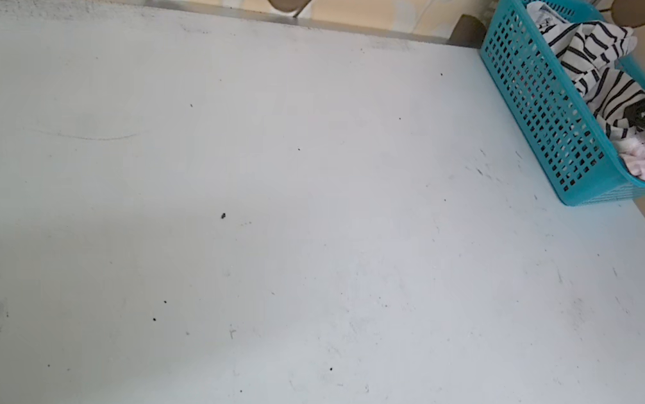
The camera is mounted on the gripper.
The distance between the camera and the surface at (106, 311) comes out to 293 mm.
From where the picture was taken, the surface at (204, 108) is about 409 mm away.
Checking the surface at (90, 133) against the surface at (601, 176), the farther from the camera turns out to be the surface at (601, 176).
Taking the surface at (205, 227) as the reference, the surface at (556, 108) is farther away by 180 mm.
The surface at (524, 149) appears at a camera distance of 581 mm.
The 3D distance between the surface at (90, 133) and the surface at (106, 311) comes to 135 mm.
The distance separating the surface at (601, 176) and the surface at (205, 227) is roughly 446 mm.
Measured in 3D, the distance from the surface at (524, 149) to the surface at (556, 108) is 71 mm.
